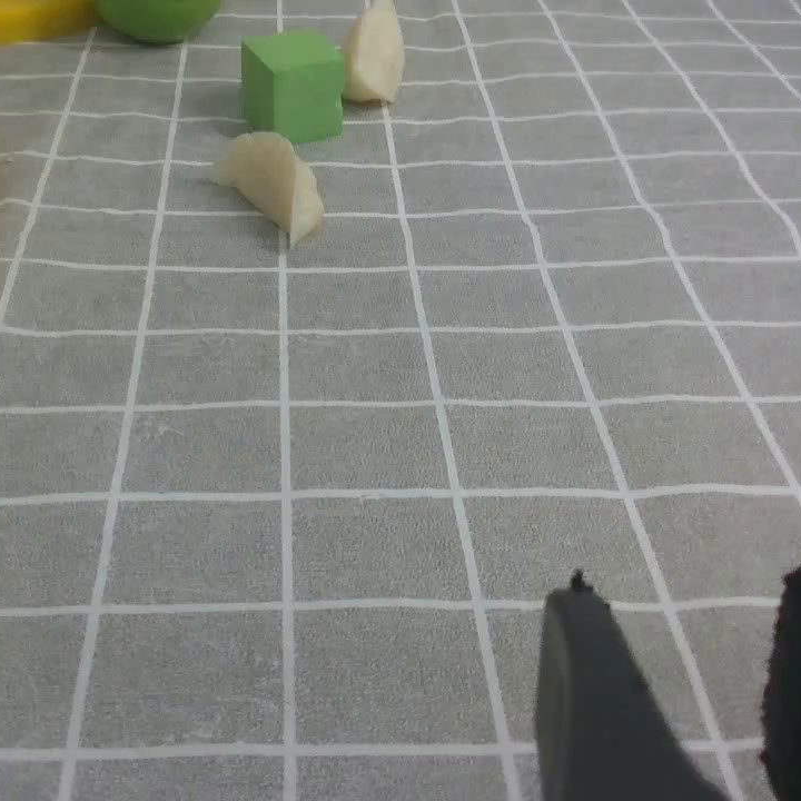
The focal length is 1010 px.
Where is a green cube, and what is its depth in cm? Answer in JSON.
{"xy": [295, 76], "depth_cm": 42.4}
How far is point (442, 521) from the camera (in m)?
0.282
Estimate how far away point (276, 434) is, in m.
0.308
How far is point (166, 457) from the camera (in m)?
0.300
